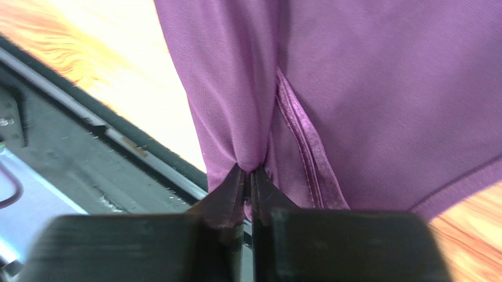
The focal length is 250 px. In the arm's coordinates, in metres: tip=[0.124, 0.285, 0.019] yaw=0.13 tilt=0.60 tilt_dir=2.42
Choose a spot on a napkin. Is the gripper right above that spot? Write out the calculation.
Napkin: pixel (365, 88)
Going straight down, the gripper lands at: (252, 161)
Offset right in the image ~ 0.055 m
Offset up in the image ~ 0.051 m
Image right, in the arm's axes = (cos(yaw), sin(yaw)) = (cos(0.13), sin(0.13)) = (0.992, 0.130)
Image up, in the arm's axes = (-sin(yaw), cos(yaw)) = (-0.130, 0.992)
Move = offset right * image right + offset up * image up = 0.055 * (0.992, 0.130) + 0.051 * (-0.130, 0.992) = (0.048, 0.058) m
New position = tip + move = (0.124, 0.285) + (0.048, 0.058) = (0.172, 0.343) m
Distance to move = sqrt(0.048**2 + 0.058**2) = 0.075 m
Lined up (within 0.02 m)? 0.075 >= 0.02, so no
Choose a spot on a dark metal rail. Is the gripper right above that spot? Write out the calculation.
Dark metal rail: pixel (88, 147)
Going straight down, the gripper lands at: (252, 161)
Offset right in the image ~ -0.168 m
Offset up in the image ~ -0.024 m, after correcting for the viewing angle (in raw pixels, the point is above the landing spot)
Image right, in the arm's axes = (cos(yaw), sin(yaw)) = (cos(0.13), sin(0.13)) = (0.992, 0.130)
Image up, in the arm's axes = (-sin(yaw), cos(yaw)) = (-0.130, 0.992)
Move = offset right * image right + offset up * image up = -0.168 * (0.992, 0.130) + (-0.024) * (-0.130, 0.992) = (-0.164, -0.046) m
New position = tip + move = (0.124, 0.285) + (-0.164, -0.046) = (-0.040, 0.239) m
Distance to move = sqrt((-0.164)**2 + (-0.046)**2) = 0.170 m
Lined up (within 0.02 m)? 0.170 >= 0.02, so no
